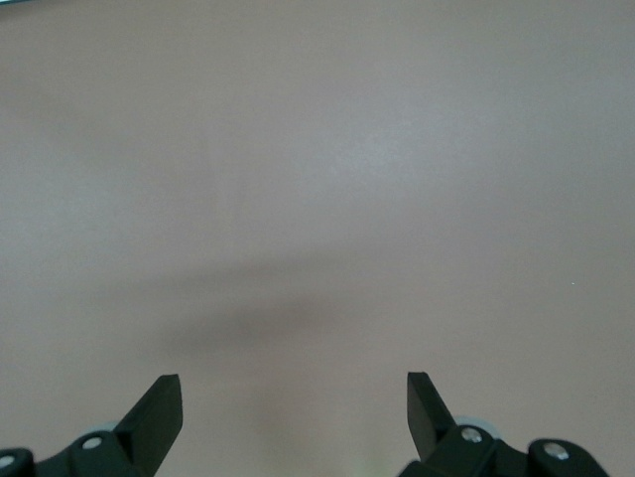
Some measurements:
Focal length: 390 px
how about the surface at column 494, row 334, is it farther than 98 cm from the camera no
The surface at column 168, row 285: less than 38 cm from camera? no
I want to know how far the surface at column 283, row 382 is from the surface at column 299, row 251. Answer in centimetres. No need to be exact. 23
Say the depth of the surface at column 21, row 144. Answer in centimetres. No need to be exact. 64
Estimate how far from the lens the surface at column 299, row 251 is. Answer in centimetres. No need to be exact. 65
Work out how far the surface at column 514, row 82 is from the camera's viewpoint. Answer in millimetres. 601
